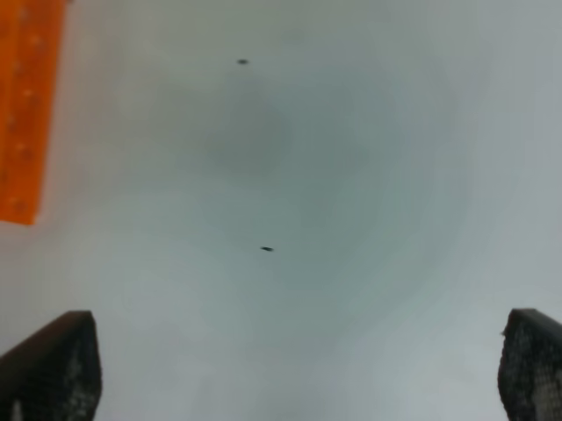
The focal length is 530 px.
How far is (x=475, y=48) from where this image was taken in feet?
1.170

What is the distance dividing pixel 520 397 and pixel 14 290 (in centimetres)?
36.7

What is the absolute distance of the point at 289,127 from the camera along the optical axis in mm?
367

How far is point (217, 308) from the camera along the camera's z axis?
0.374 metres

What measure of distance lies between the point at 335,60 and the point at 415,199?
0.109 m

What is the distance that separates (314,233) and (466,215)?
102 mm

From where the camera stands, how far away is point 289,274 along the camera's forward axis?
36.9cm

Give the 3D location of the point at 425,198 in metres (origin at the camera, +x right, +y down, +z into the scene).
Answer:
(0.096, -0.009, 0.361)

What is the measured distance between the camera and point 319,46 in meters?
0.364

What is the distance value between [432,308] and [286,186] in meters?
0.128

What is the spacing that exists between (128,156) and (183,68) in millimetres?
72

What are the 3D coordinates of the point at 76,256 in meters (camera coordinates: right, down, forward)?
(-0.146, 0.032, 0.381)

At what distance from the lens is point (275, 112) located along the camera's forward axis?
368 millimetres

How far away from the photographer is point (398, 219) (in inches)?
14.27

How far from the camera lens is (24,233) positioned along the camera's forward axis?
384 millimetres

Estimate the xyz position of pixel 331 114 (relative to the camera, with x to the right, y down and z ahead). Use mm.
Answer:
(33, -66, 365)

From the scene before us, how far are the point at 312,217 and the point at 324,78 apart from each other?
95mm

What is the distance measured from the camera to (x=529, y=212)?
0.356 m
